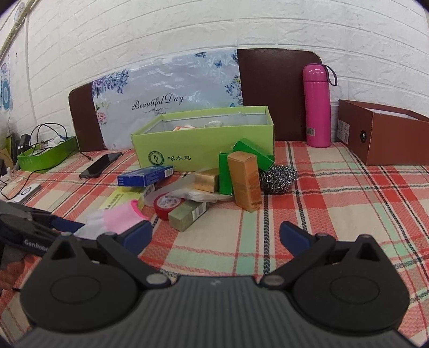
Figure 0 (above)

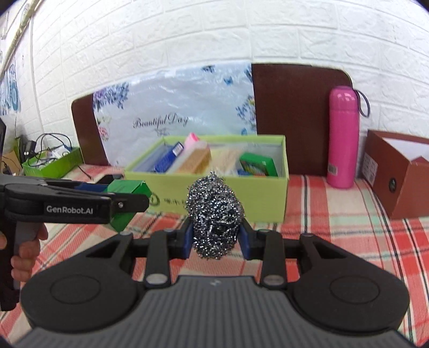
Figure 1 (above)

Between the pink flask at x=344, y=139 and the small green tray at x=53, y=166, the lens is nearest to the pink flask.
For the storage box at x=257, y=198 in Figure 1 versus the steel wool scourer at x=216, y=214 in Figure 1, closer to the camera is the steel wool scourer.
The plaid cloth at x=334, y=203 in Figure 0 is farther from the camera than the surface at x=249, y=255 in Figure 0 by 5 cm.
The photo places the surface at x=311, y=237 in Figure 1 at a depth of 9 cm.
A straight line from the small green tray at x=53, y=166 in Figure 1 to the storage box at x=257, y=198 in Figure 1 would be 68 cm long.
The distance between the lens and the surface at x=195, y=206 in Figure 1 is 14 cm.
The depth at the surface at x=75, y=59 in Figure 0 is 51 cm.
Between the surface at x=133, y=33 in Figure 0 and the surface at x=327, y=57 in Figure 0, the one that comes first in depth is the surface at x=327, y=57 in Figure 0.
